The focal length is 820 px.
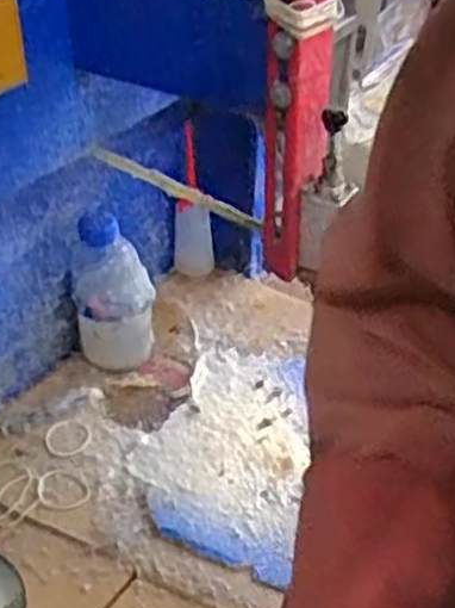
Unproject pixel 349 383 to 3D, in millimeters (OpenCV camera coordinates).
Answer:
(57, 37, 383)

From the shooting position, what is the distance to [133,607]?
26.96 inches

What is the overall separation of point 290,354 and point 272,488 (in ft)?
0.706

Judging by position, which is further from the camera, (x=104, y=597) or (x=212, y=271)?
(x=212, y=271)

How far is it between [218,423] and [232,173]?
38.2 centimetres

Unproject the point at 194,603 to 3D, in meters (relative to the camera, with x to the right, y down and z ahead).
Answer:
(-0.030, 0.259, 0.690)

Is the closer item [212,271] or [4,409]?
[4,409]

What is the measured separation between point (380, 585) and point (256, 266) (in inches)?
31.83

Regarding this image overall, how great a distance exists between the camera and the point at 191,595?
697 mm

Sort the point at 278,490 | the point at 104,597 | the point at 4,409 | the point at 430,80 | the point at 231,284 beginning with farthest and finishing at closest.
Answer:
the point at 231,284 > the point at 4,409 > the point at 278,490 > the point at 104,597 > the point at 430,80

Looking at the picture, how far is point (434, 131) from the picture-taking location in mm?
338

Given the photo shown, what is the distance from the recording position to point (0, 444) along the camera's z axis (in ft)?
2.761

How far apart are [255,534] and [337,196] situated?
1.055 ft

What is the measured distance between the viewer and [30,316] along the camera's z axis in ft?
2.939

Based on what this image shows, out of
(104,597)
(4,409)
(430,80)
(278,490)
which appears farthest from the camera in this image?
(4,409)

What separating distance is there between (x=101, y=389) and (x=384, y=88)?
7.207 feet

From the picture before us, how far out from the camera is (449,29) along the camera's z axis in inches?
12.78

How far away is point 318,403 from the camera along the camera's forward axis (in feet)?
1.309

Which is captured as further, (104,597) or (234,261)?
(234,261)

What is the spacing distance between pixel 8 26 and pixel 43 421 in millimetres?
410

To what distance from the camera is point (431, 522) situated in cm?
33.9

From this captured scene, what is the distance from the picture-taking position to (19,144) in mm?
656

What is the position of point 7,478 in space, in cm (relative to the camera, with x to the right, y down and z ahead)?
(-21.5, 17.1, 80.7)
